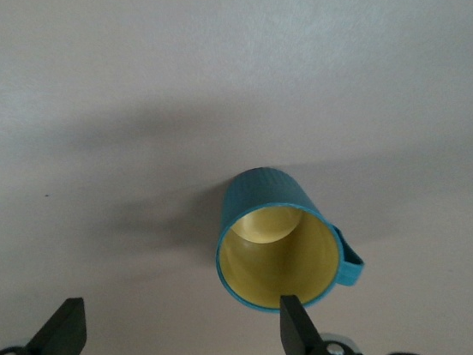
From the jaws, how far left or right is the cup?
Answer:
Approximately 8.0 centimeters to the right.
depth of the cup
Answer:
Depth: 31.0 centimeters.
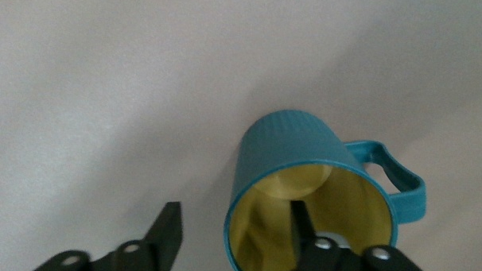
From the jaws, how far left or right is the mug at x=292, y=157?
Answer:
Approximately 2.7 centimeters to the right.
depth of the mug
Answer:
Depth: 14.0 centimeters.
